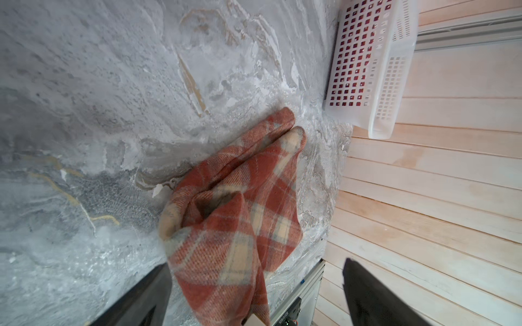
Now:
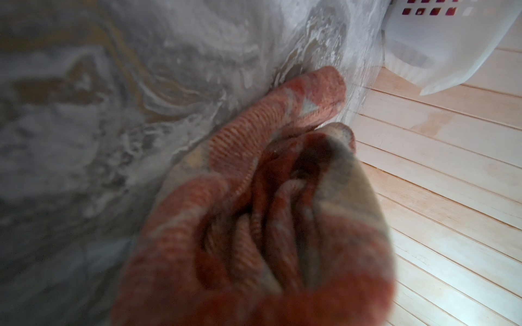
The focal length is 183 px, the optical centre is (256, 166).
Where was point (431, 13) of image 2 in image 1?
[342, 104]
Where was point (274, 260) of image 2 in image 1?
moved
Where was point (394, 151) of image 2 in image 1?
[386, 183]
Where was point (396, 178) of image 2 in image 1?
[394, 207]
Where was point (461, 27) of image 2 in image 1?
[357, 112]
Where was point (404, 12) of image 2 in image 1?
[330, 104]
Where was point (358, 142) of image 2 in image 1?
[354, 179]
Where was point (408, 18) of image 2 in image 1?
[333, 107]
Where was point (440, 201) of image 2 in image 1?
[440, 225]
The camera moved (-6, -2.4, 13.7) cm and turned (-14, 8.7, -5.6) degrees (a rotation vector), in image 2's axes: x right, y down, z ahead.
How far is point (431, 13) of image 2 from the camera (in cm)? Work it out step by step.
Match in image 1: (342, 104)
Lens distortion: small, but non-square pixels can throw off triangulation
Depth ≈ 19.5 cm
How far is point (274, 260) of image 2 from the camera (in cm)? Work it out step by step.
Match in image 1: it moved, so can't triangulate
Depth ≈ 7.0 cm
